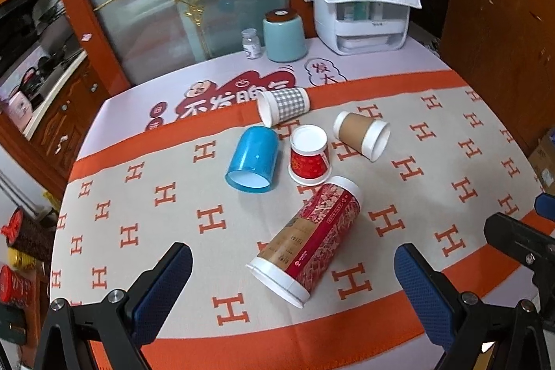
Input: if the fingers only open to 100 mm, is the blue cup at 254,160 too wide for them?
Output: Nope.
Input: Suppose the brown paper cup at 361,135 doesn't move. Would the small white bottle have to travel farther from the camera or closer to the camera to reach it?
Output: Closer.
Input: Moving the blue cup at 254,160 so it sits at the small white bottle: farther from the camera, or closer to the camera?
Output: Farther.
Input: Does the width of the grey checked cup at 286,104 fall short of 110 mm?
Output: Yep.
Input: In the image, to move the grey checked cup at 286,104 to the small white bottle, is the direction down or up?
Output: Up.
Input: quick one: does the small white bottle move right or left to get to the brown paper cup at 361,135?
Output: Right.
Input: The teal canister is staying where it is; to get the tall red patterned cup at 311,237 there, must it go farther from the camera or closer to it?
Output: Farther.
Input: Considering the location of the brown paper cup at 361,135, what displacement along the camera's left/right, up/down and forward/back would the small red cup at 308,158 need to reach it? Give it in mm.
Output: 90 mm right, then 41 mm up, then 28 mm forward.
